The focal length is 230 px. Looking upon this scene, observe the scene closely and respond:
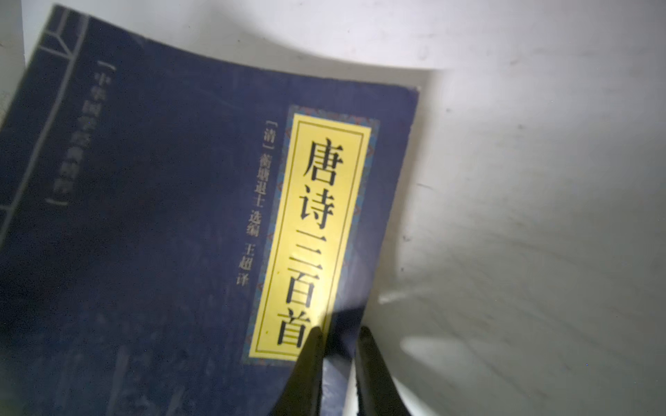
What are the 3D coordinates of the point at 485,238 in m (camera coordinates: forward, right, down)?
(0.070, 0.044, 0.009)

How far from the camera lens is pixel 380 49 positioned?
7.8 cm

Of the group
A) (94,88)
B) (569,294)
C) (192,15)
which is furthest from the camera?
(192,15)

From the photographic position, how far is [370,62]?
0.080 metres

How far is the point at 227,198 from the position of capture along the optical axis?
91mm

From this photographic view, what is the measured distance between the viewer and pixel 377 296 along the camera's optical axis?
9.0cm

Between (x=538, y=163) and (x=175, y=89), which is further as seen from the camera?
(x=175, y=89)

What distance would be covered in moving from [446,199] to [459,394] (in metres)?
0.062

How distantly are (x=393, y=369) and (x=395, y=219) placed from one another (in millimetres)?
55

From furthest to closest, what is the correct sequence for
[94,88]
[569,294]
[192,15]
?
[192,15]
[94,88]
[569,294]

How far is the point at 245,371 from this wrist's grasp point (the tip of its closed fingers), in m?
0.038

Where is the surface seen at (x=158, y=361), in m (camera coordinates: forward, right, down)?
(0.096, -0.073, 0.060)

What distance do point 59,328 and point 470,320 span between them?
0.485ft

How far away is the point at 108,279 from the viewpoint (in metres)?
0.090

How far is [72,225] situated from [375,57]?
0.397ft

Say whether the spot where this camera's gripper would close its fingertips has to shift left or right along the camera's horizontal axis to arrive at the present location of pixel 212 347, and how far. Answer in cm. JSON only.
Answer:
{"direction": "left", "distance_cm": 5.0}

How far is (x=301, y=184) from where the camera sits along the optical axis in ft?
0.281

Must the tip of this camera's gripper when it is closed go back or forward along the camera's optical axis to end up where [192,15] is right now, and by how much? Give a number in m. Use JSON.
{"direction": "forward", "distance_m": 0.019}

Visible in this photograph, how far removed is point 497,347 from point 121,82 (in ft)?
0.498

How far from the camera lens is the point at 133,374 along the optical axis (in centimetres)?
9.4

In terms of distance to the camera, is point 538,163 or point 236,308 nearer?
point 538,163

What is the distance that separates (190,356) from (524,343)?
120 mm

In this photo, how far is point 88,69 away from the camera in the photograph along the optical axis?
0.267ft

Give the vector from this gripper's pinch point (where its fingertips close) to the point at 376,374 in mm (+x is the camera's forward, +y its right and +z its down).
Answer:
(-27, 12, -5)

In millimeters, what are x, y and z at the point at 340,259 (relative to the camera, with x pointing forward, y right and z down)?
(87, 1, 18)

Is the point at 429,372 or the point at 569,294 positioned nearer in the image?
the point at 569,294

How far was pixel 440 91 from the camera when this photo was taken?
7.1 cm
